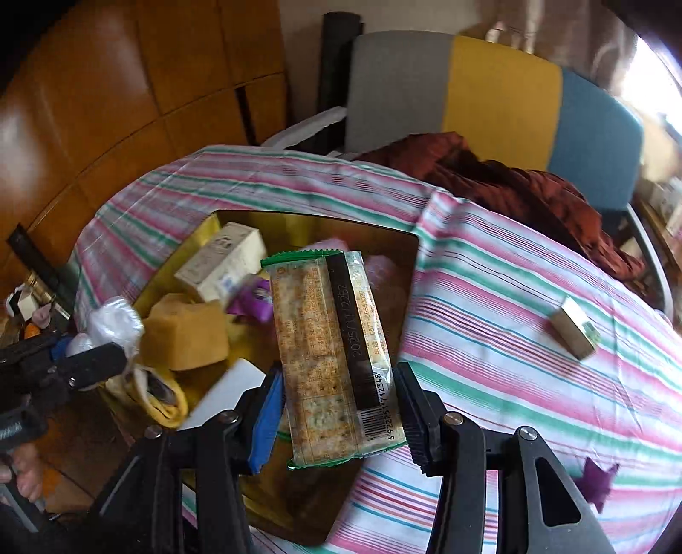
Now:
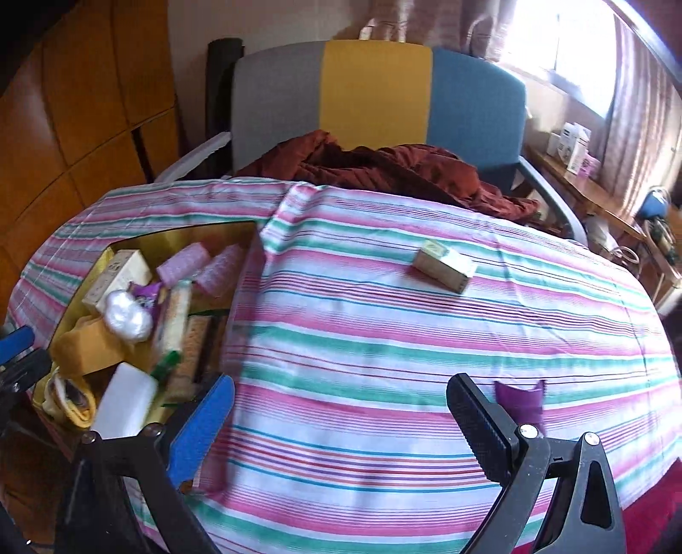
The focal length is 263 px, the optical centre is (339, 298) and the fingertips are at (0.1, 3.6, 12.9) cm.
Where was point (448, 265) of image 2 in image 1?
[581, 331]
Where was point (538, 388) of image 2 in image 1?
[613, 471]
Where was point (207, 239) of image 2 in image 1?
[349, 237]
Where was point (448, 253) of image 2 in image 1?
[581, 316]
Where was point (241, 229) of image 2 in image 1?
[389, 237]
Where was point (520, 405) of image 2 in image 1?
[597, 485]
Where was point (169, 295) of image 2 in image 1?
[298, 295]
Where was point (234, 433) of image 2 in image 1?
[364, 476]
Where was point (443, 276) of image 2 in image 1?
[572, 339]
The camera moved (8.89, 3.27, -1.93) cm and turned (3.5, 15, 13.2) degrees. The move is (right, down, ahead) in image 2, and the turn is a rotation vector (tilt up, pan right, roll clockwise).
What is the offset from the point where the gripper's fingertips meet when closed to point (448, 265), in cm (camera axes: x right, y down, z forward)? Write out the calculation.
Match in image 1: (581, 331)
Lens distortion: too large to triangulate
Depth by eye ≈ 27.6 cm
Right of the camera ≈ 12.2 cm
Down from the camera ≈ -3.7 cm
Offset = (right, down, depth) − fingertips = (12.2, -3.7, 27.6) − (0.1, 3.6, 12.9) = (12.1, -7.3, 14.7) cm
If I closed now, would that point be between the fingertips? no
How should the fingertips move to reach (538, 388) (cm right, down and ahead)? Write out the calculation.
Match in image 1: (613, 471)
Lens distortion: too large to triangulate
Depth by eye ≈ 17.7 cm
Right of the camera ≈ 18.0 cm
Down from the camera ≈ 8.2 cm
Offset = (right, down, depth) − fingertips = (18.0, 8.2, 17.7) − (0.1, 3.6, 12.9) = (17.9, 4.6, 4.8) cm
If I closed now, would that point be between the fingertips? no
